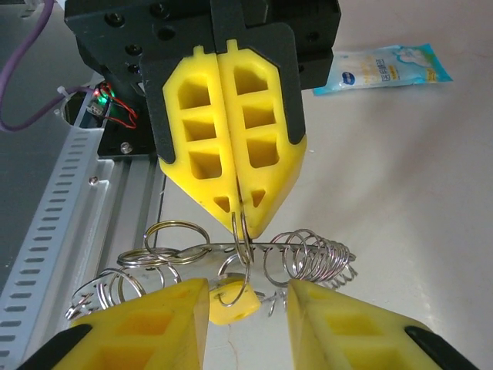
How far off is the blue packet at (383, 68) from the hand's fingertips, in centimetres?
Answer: 40.6
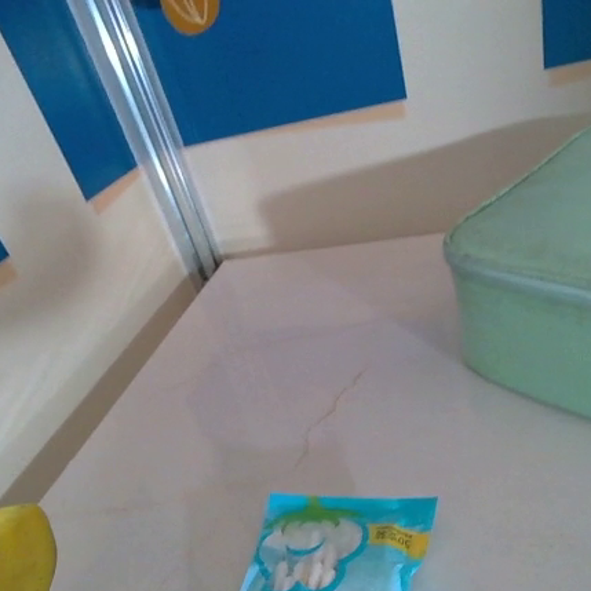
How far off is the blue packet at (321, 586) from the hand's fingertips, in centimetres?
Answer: 17.1
